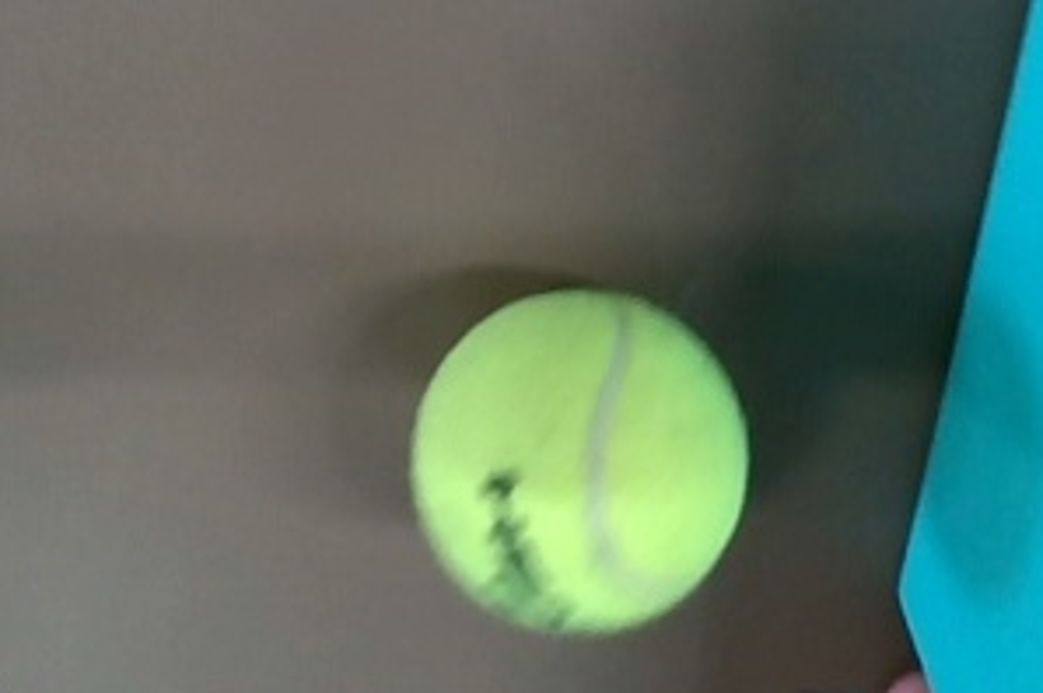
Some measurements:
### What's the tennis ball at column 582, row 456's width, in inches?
2.6 in

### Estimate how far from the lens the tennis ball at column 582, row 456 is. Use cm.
25.0 cm

